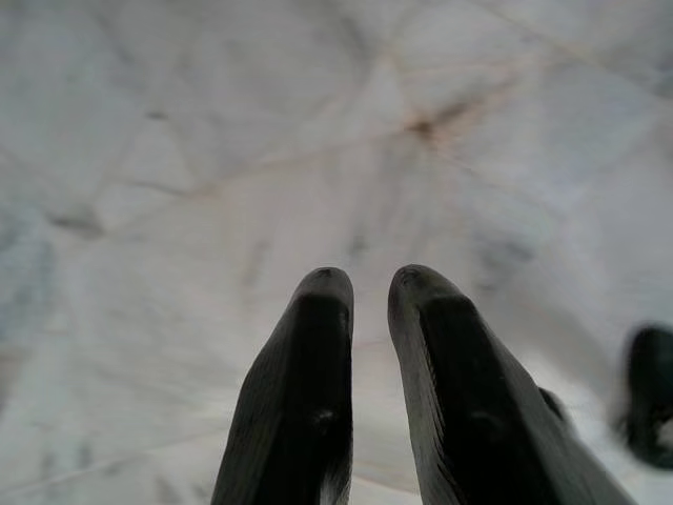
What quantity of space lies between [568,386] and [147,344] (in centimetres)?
72.2

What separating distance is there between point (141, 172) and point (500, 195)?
0.652 m

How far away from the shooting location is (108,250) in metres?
0.809

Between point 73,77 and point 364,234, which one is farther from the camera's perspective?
point 73,77

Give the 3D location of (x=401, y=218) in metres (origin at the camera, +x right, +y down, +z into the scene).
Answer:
(0.101, -0.056, 0.704)

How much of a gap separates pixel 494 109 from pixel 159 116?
24.20 inches

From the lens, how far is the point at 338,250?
0.739 metres

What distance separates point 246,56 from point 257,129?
147 mm

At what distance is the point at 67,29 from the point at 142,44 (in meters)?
0.166

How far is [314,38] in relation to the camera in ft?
2.626

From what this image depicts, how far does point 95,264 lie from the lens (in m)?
0.811

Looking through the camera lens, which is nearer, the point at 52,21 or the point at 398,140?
the point at 398,140

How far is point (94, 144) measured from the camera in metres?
0.825

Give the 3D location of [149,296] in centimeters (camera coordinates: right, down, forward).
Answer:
(-35.8, 8.3, 79.8)

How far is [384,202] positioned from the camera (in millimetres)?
721

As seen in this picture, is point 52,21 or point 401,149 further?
point 52,21

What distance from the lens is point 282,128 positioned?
793 mm

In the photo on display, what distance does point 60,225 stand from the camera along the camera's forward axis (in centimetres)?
82.3

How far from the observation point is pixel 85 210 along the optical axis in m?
0.819

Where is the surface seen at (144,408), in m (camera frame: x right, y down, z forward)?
(-0.367, 0.295, 0.795)

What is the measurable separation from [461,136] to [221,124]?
0.440 m
